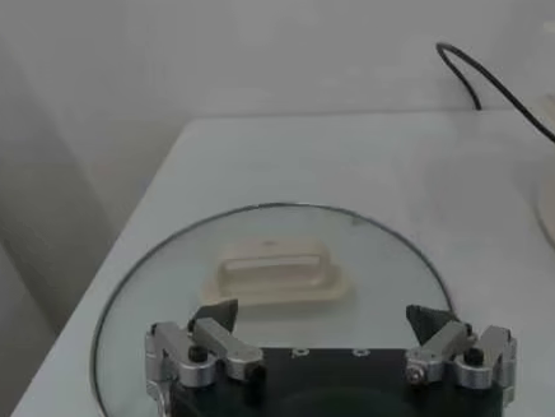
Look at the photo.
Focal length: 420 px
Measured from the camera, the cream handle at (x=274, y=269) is 30.4 cm away.
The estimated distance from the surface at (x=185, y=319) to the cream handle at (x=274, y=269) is 8.6 cm.
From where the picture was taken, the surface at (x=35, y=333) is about 75.2 cm away.
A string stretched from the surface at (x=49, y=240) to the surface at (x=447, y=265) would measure 73.2 cm.
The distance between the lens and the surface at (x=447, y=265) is 36.8 cm.
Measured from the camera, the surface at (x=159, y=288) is 36.2 cm away.
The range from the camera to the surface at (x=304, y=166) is 52.3 cm.
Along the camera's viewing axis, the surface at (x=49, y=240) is 81.1 cm out.
